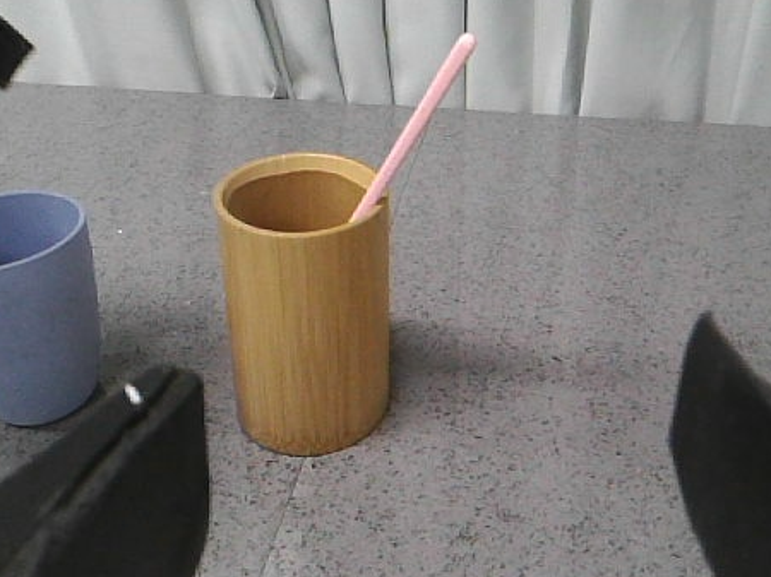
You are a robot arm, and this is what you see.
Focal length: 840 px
jaw tips to the bamboo cylinder forward along the approach axis (cm): 23.5
sideways move to the bamboo cylinder (cm): 5.3 left
the blue cup horizontal offset from tool tip (cm): 19.4 left
